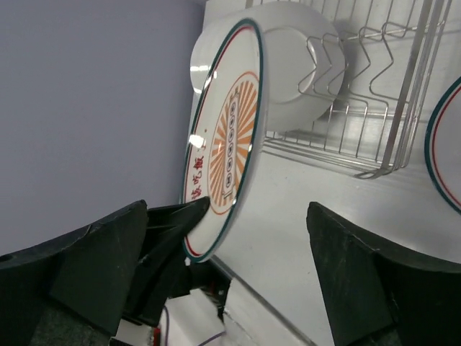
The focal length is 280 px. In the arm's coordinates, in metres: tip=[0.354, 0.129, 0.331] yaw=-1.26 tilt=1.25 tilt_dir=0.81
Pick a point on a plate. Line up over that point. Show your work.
Plate: pixel (442, 143)
Where the gripper would land: (446, 205)
Offset right in the image ≈ -0.001 m
Offset up in the image ≈ 0.072 m
Image right, in the arm's axes = (cos(yaw), sin(yaw)) = (cos(-1.26), sin(-1.26)) = (0.306, -0.952)
Image up, in the arm's axes = (-sin(yaw), cos(yaw)) = (0.952, 0.306)
Move = offset right × image right + offset up × image up = -0.001 × (0.306, -0.952) + 0.072 × (0.952, 0.306) = (0.068, 0.023) m
New position = tip + move = (0.354, 0.129) + (0.068, 0.023) = (0.422, 0.152) m
Length of the move = √(0.068² + 0.023²) = 0.072 m
Lined up to begin with (within 0.02 m)? 0.072 ≥ 0.02, so no
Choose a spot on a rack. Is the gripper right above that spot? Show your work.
Rack: pixel (387, 39)
Where the gripper would land: (446, 205)
Offset right in the image ≈ -0.058 m
Offset up in the image ≈ 0.233 m
Image right, in the arm's axes = (cos(yaw), sin(yaw)) = (cos(-1.26), sin(-1.26)) = (0.306, -0.952)
Image up, in the arm's axes = (-sin(yaw), cos(yaw)) = (0.952, 0.306)
Move = offset right × image right + offset up × image up = -0.058 × (0.306, -0.952) + 0.233 × (0.952, 0.306) = (0.204, 0.127) m
New position = tip + move = (0.354, 0.129) + (0.204, 0.127) = (0.558, 0.256) m
Length of the move = √(0.204² + 0.127²) = 0.240 m
Lined up (within 0.02 m)? 0.240 ≥ 0.02, so no
